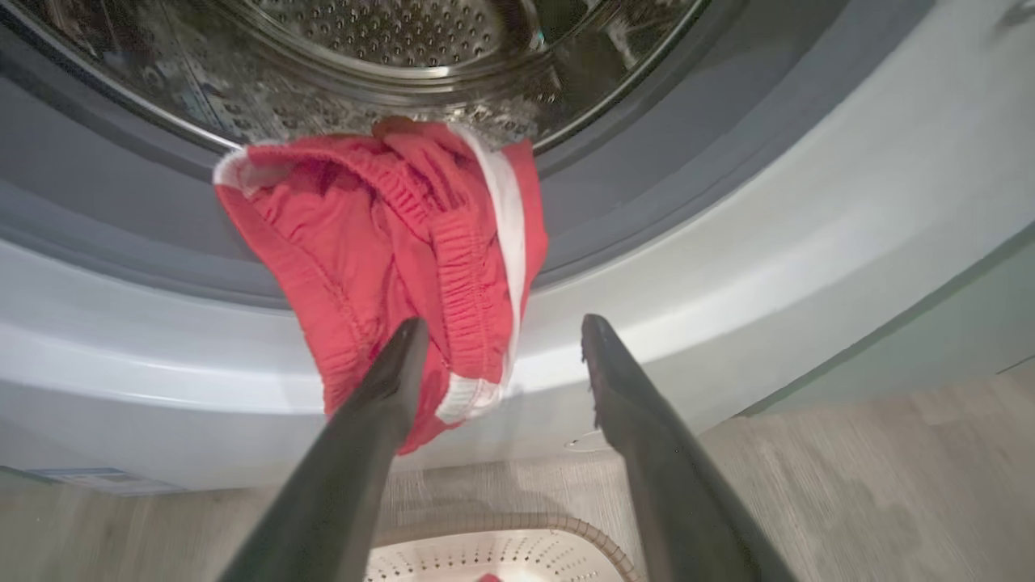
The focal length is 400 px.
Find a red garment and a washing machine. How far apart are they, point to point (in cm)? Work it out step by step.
Red garment: pixel (361, 211), depth: about 17.7 cm
Washing machine: pixel (785, 140), depth: about 14.4 cm
Offset in the image plane: about 16.9 cm
Depth offset = 17.7 - 14.4 = 3.3 cm
Distance = sqrt(offset in the image plane^2 + depth offset^2) = sqrt(16.9^2 + 3.3^2) = 17.2 cm
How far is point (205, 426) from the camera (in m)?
0.251
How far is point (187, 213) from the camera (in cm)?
18.3
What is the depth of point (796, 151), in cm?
15.0
